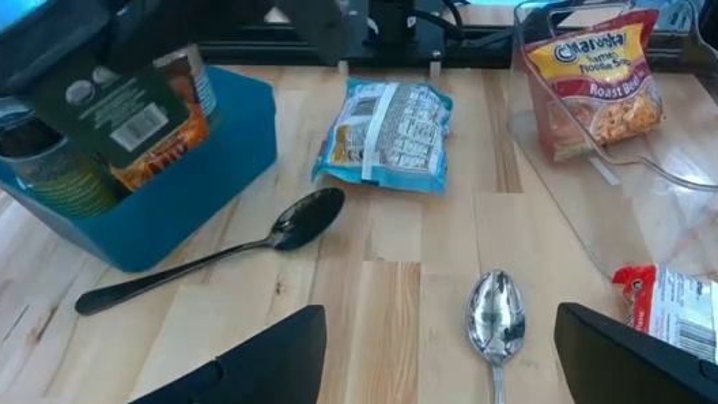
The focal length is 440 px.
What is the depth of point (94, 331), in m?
0.296
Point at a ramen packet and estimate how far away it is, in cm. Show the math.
Position in the image: (382, 150)
Endpoints: (330, 129), (442, 139)
Size in the image = sqrt((442 - 330)^2 + (139 - 129)^2) = 112 px
Physical size ≈ 10.0 cm
Distance from the camera = focal length * physical size / size in the image = 440 * 10.0 / 112 = 39.3 cm
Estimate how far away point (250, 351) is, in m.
0.076
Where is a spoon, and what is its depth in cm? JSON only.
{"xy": [306, 218], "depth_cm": 33.2}
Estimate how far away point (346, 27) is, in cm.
19.5
